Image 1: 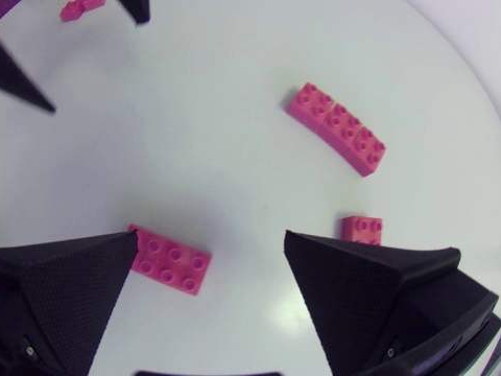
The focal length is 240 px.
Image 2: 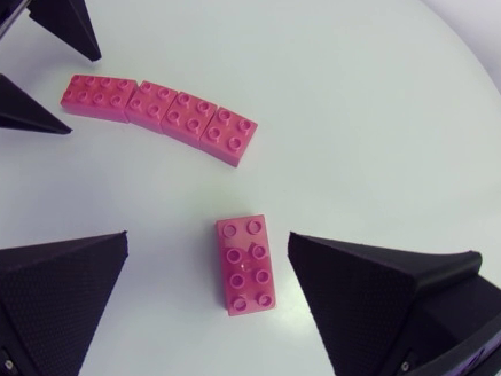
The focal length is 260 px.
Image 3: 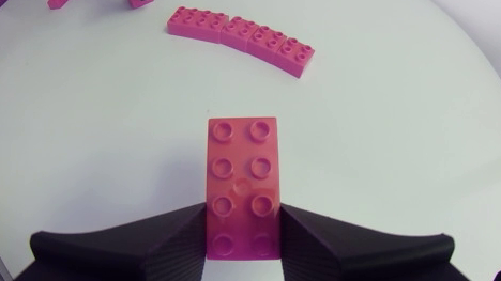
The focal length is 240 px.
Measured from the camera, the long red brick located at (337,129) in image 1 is 18.9 centimeters away.
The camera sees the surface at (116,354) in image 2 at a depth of 14.5 centimeters.
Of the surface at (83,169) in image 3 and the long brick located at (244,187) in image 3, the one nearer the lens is the long brick located at (244,187) in image 3.
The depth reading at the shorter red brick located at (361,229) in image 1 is 17.1 centimeters.
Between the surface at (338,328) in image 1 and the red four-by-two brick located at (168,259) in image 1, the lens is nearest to the surface at (338,328) in image 1.
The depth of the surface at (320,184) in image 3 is 19.8 centimeters.
